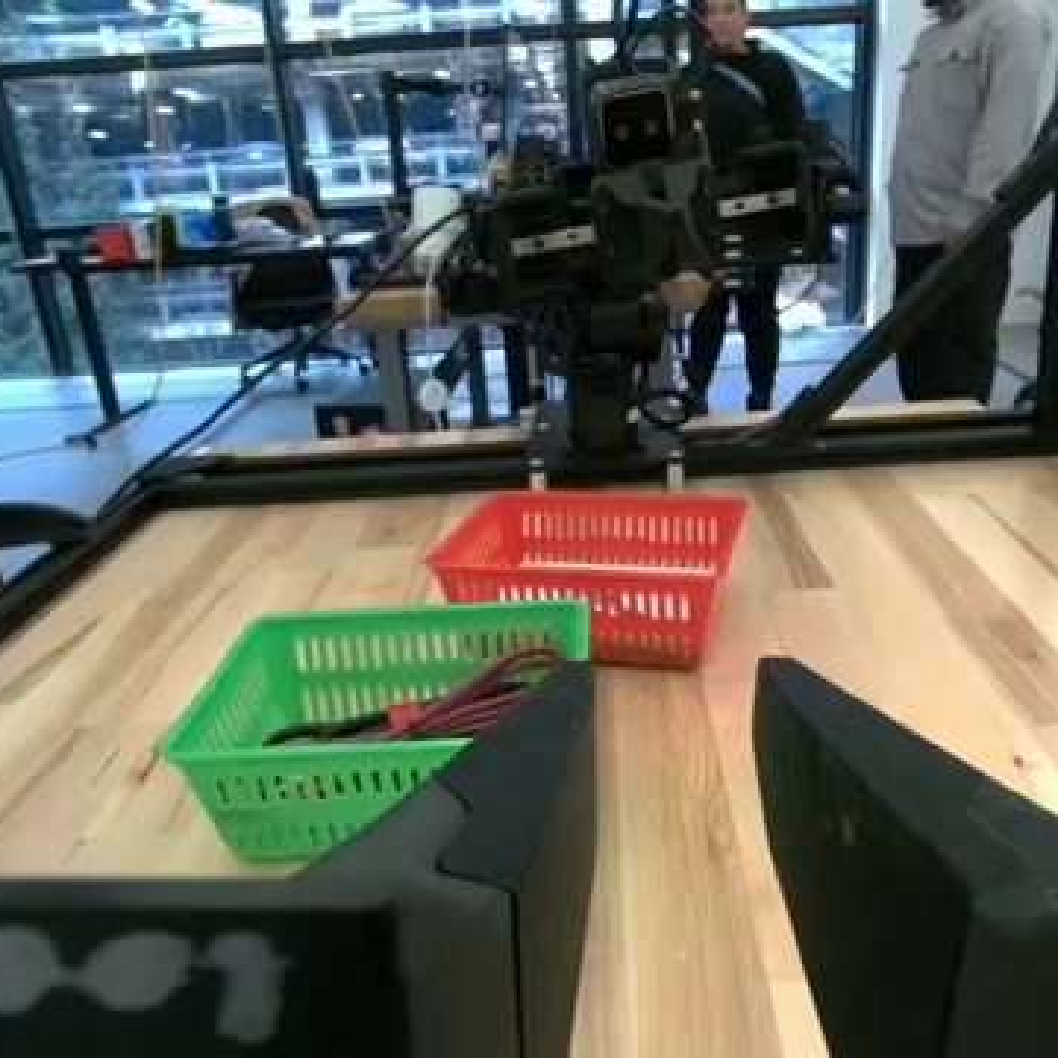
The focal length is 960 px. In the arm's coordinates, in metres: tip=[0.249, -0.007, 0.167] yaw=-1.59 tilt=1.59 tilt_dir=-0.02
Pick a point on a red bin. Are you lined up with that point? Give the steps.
Red bin: at (659, 592)
Going straight down, the gripper lands: below the picture
Error right in the picture ≈ 0.011 m
Error up in the picture ≈ 0.344 m
Picture right, in the arm's axes = (cos(yaw), sin(yaw)) = (cos(-1.59), sin(-1.59)) = (-0.019, -1.000)
Picture up, in the arm's axes = (-sin(yaw), cos(yaw)) = (1.000, -0.019)
Move = error right × picture right + error up × picture up = 0.011 × (-0.019, -1.000) + 0.344 × (1.000, -0.019) = (0.344, -0.018) m
Target = tip + move = (0.249, -0.007) + (0.344, -0.018) = (0.593, -0.025) m
Distance to move = √(0.344² + (-0.018)²) = 0.344 m
Lined up (within 0.02 m)? 0.344 ≥ 0.02, so no
